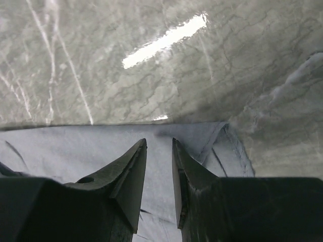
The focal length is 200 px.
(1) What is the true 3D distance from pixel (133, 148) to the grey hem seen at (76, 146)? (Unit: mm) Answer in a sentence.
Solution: The distance of pixel (133, 148) from the grey hem seen at (76, 146) is about 139 millimetres.
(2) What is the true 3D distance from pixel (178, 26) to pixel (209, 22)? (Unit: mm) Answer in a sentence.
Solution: The distance of pixel (178, 26) from pixel (209, 22) is about 19 millimetres.
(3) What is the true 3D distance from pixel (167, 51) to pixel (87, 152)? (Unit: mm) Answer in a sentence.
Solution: The distance of pixel (167, 51) from pixel (87, 152) is about 153 millimetres.
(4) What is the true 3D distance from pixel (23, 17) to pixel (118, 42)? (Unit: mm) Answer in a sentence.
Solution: The distance of pixel (23, 17) from pixel (118, 42) is about 100 millimetres.
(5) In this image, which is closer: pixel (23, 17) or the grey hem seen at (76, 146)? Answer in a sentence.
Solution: Pixel (23, 17) and the grey hem seen at (76, 146) differ in depth, and the closer of them is pixel (23, 17).
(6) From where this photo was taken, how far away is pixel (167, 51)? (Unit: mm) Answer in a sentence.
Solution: The estimated depth of pixel (167, 51) from the camera is 133 millimetres.
